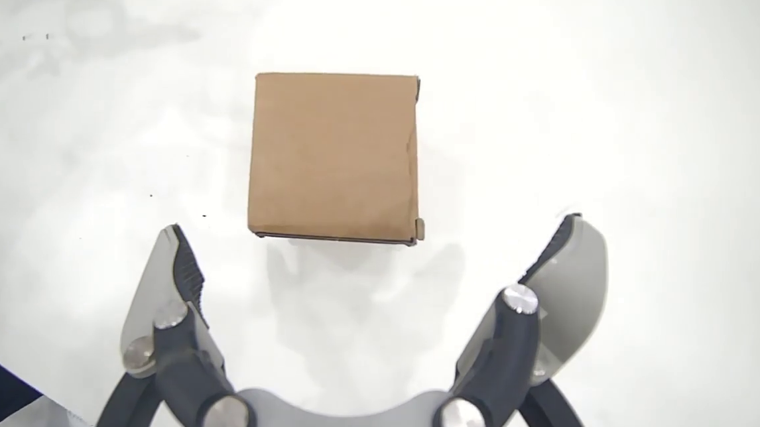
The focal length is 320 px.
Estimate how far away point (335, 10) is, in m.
0.24
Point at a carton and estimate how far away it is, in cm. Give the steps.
Pixel: (334, 157)
Opposite edges: (335, 240), (340, 73)
Apparent span = sqrt((340 - 335)**2 + (240 - 73)**2) = 167 px
True span ~ 8.2 cm
Distance from the camera = focal length * true span / apparent span = 320 * 8.2 / 167 = 15.7 cm
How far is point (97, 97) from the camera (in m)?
0.24
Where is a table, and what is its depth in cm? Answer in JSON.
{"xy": [542, 67], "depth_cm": 24.1}
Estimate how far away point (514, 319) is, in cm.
7.4
